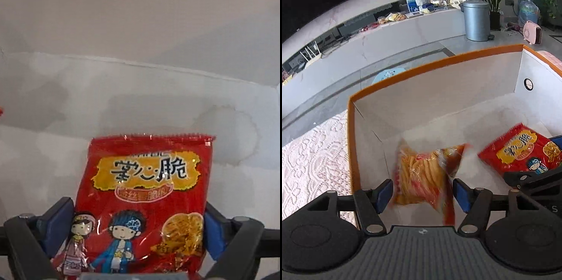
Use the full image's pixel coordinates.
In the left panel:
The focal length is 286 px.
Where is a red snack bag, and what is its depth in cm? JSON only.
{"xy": [149, 196], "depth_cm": 12.5}
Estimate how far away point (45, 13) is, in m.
0.221
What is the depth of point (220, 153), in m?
0.220
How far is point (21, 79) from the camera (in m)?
0.267
